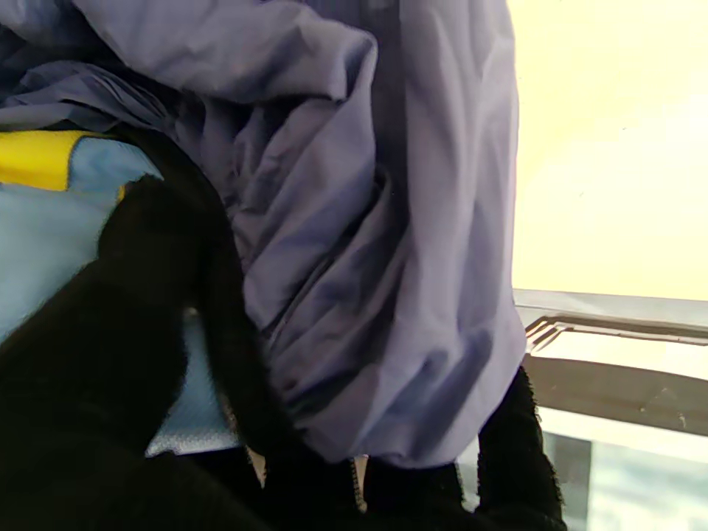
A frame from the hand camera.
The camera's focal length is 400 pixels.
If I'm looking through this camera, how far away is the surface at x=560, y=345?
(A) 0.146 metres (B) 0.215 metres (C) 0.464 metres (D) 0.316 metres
(C)
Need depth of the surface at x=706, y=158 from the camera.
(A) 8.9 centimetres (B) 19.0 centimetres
(B)
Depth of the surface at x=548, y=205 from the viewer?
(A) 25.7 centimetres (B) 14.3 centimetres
(A)
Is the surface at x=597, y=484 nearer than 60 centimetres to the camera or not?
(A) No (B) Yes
(B)
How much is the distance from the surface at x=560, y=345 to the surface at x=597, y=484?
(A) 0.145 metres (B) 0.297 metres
(A)
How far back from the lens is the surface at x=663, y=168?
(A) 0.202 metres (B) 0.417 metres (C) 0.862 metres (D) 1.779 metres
(A)
